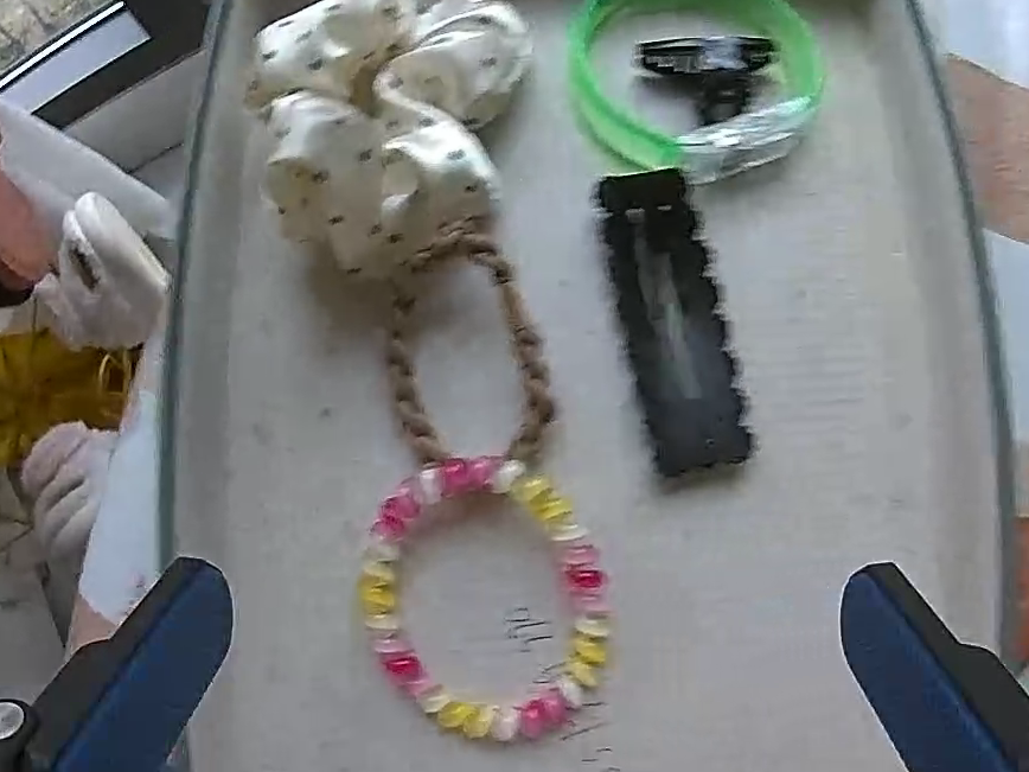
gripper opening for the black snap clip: 2.8 centimeters
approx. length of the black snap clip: 8.2 centimeters
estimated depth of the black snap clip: 18.8 centimeters
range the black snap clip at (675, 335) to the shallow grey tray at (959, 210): 8.8 centimeters
